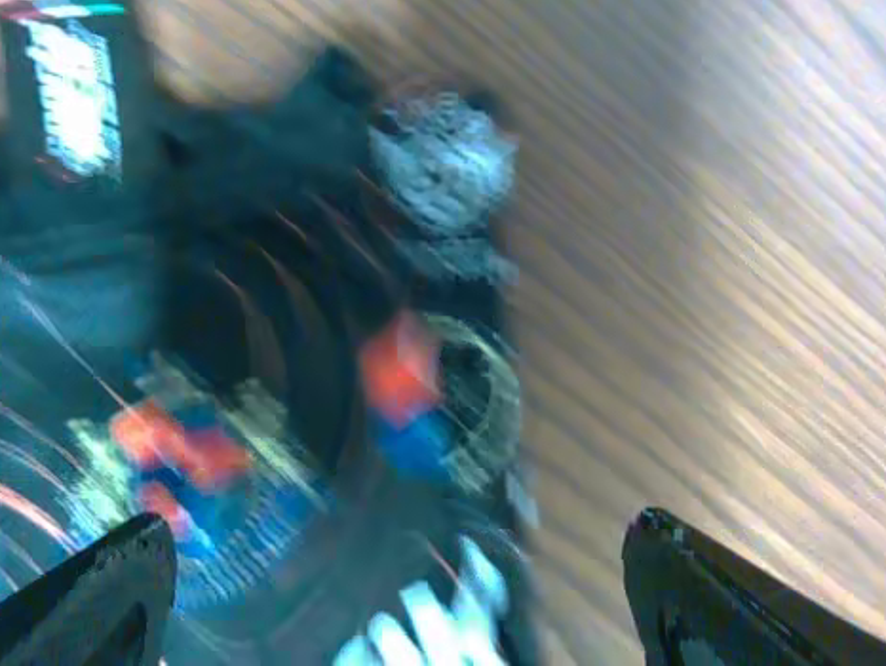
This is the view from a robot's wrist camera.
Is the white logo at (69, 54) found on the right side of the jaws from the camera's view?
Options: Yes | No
No
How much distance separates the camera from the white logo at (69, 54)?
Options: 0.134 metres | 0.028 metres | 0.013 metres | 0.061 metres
0.134 metres
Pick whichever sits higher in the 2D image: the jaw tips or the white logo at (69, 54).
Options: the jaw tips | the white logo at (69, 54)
the white logo at (69, 54)
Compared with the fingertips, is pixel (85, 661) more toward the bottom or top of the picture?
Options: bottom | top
bottom
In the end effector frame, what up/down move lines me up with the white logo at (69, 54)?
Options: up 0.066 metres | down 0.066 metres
up 0.066 metres
